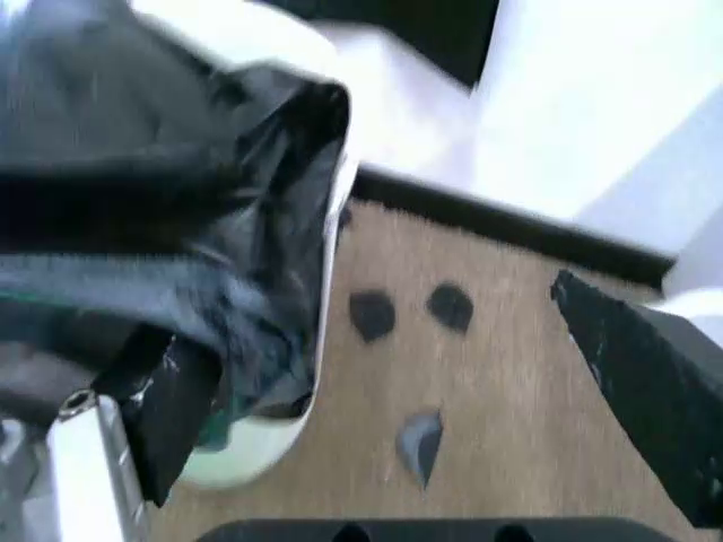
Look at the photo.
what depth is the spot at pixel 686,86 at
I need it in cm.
40.6
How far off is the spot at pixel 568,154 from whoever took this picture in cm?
48.2
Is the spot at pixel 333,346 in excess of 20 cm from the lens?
yes
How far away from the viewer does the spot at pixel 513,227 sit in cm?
56.9
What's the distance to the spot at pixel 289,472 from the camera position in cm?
39.8
